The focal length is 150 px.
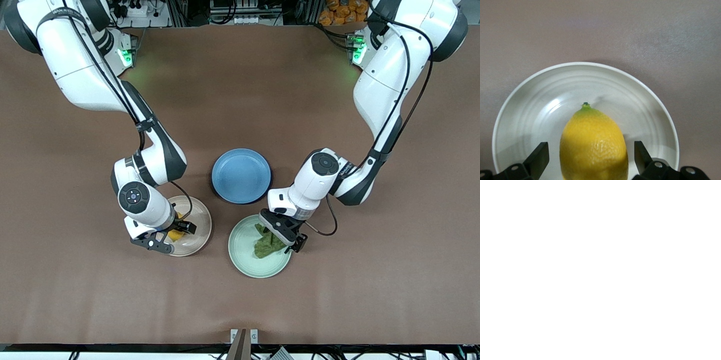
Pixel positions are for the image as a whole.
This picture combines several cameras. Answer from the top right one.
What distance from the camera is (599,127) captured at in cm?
12.4

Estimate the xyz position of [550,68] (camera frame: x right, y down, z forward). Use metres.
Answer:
(-0.050, -0.022, 0.143)

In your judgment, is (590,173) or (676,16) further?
(676,16)

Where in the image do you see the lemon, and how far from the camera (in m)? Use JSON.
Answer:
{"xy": [593, 146], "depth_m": 0.115}

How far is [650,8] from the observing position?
0.153m

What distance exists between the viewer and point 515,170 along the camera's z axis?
10.0cm

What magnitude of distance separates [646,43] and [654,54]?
0.015 meters

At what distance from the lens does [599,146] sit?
4.56 inches

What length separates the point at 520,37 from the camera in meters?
0.165

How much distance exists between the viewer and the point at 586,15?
15.8 centimetres

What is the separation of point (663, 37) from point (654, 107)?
3.01 inches

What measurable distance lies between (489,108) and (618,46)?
17.4 centimetres

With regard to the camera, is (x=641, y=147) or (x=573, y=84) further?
(x=573, y=84)

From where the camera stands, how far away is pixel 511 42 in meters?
0.167

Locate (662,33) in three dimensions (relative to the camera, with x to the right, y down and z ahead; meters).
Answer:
(0.066, -0.062, 0.155)

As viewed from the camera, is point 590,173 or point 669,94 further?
point 669,94

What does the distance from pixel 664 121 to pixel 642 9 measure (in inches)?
4.77

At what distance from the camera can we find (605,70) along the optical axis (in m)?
0.144
